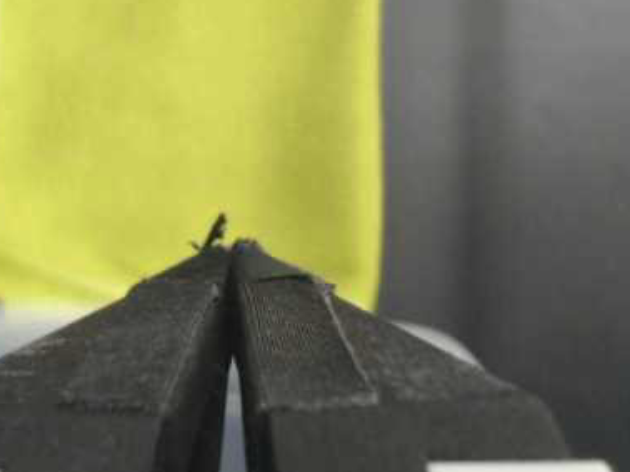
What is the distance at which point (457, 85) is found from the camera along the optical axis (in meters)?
0.39

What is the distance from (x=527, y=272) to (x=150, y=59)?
152 mm

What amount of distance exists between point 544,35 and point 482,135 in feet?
0.16

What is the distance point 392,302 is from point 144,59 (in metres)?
0.12

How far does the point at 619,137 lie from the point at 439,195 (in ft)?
0.24

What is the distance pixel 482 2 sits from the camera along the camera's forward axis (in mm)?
402

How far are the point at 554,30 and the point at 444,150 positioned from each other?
0.07m

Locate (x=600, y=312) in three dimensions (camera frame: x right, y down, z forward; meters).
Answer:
(0.099, 0.027, 0.376)

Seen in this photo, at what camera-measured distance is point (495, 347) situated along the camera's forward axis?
0.37 metres

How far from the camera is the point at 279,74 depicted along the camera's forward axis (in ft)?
1.24

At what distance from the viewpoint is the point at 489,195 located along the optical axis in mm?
383

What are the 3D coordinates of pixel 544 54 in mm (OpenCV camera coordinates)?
(85, -68, 400)

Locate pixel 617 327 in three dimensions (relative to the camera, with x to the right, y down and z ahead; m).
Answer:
(0.105, 0.032, 0.376)

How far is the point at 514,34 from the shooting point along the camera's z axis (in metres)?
0.40

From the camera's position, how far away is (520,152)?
1.277 feet

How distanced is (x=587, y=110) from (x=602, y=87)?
1.1 cm

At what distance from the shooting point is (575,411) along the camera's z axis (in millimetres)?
365

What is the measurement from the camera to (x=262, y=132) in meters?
0.37
